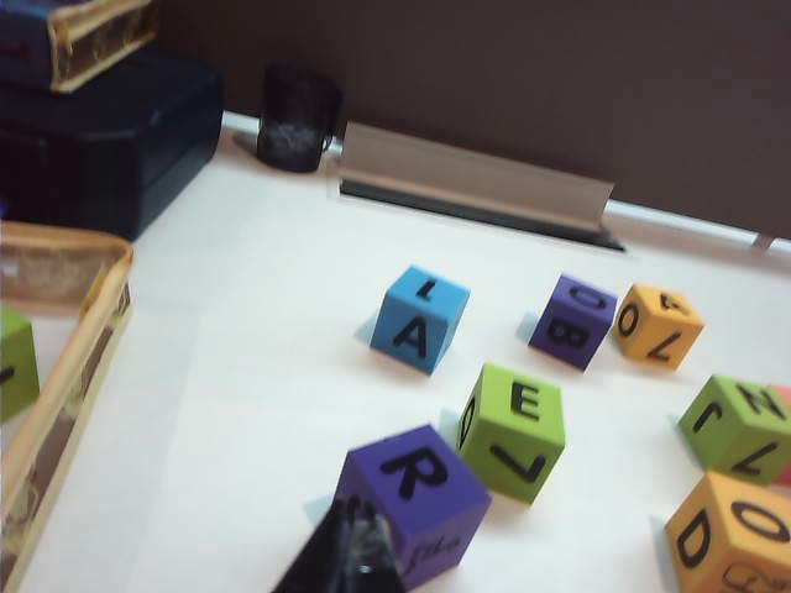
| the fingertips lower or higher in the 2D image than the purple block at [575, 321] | lower |
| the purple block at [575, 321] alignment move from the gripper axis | right 141 mm, down 154 mm |
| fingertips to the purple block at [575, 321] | 381 mm |
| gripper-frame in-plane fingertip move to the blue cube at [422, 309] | right 18 mm, down 114 mm |
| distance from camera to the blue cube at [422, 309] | 385 mm |
